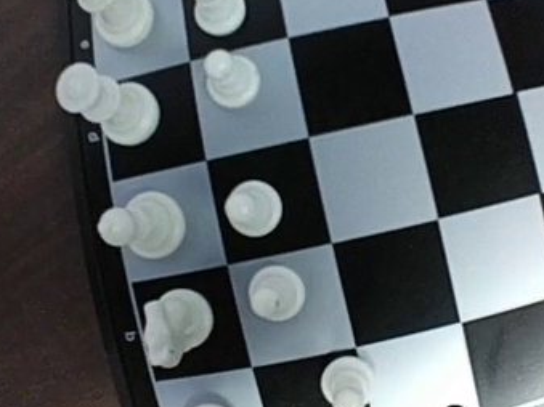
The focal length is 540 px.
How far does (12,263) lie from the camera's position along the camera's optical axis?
19.0 cm

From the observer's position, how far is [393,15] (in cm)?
15.4

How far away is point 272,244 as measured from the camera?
15.8 cm

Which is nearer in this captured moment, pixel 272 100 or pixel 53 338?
pixel 272 100

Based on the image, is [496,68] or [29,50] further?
[29,50]

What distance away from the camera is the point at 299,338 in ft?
0.51

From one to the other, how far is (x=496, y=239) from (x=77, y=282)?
0.14 m

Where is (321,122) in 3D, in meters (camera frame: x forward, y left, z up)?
(0.156, -0.014, 0.024)

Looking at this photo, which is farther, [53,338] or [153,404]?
[53,338]

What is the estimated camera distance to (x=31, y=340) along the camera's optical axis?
18.8 cm

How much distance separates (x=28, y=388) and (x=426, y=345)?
147 millimetres

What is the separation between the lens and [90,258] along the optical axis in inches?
6.58

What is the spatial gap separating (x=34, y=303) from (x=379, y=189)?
13.1 cm

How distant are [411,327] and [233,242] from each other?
57 millimetres

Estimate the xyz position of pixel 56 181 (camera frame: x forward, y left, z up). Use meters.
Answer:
(0.187, 0.079, 0.007)

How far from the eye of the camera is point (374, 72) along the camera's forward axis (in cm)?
15.4

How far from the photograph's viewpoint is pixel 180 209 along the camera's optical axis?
0.16 metres

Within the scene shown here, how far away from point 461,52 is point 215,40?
0.08m

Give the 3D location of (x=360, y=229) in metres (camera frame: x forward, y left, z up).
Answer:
(0.154, -0.025, -0.008)

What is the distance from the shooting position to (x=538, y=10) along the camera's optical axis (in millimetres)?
147

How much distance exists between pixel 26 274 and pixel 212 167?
88 millimetres
